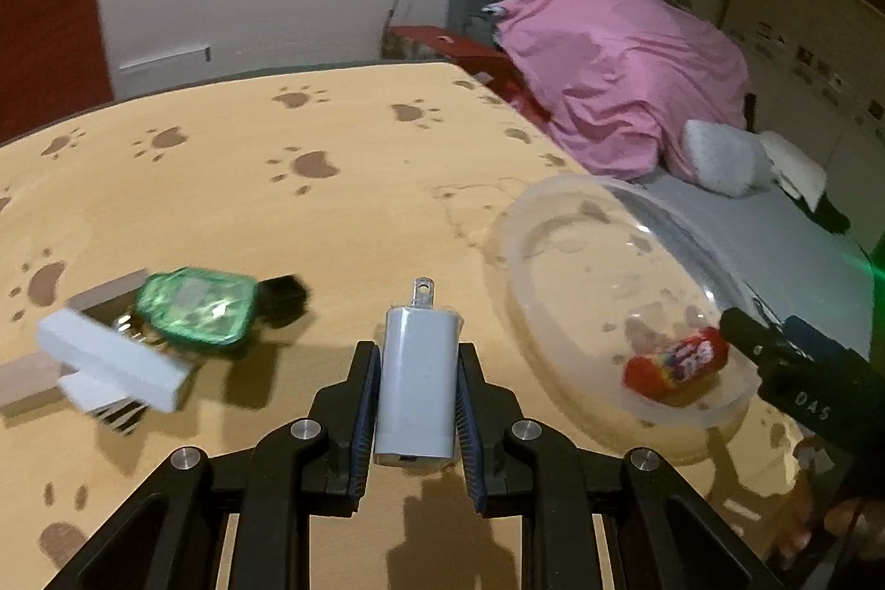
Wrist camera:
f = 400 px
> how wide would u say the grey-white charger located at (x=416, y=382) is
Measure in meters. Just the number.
0.021
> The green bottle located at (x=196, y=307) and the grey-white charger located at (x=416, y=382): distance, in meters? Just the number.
0.130
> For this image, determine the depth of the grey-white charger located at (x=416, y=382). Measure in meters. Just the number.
0.102
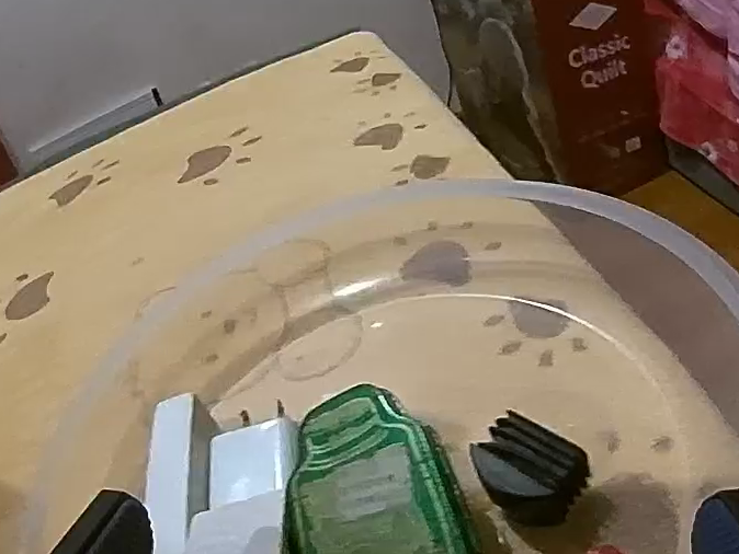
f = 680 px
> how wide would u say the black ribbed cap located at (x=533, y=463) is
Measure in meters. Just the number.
0.030
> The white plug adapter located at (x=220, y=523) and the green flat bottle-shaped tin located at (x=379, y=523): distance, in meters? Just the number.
0.045
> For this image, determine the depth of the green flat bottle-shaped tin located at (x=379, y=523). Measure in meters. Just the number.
0.155
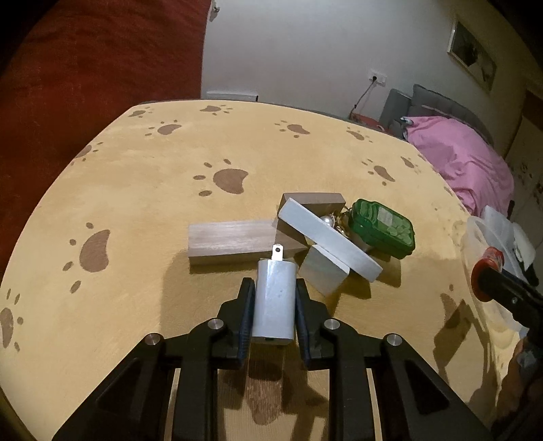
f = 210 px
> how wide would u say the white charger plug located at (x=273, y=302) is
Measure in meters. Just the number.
0.021
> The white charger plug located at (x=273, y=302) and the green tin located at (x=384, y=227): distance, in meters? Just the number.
0.116
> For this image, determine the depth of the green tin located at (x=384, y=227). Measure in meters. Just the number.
0.159
